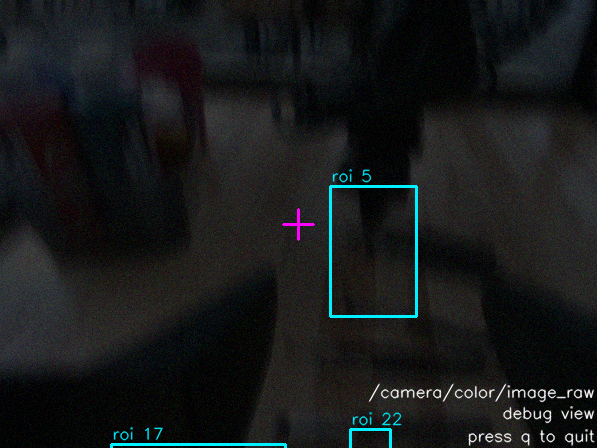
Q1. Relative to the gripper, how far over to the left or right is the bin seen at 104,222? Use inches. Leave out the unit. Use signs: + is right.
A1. -8.4

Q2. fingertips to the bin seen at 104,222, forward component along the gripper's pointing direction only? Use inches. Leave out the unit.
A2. 8.6

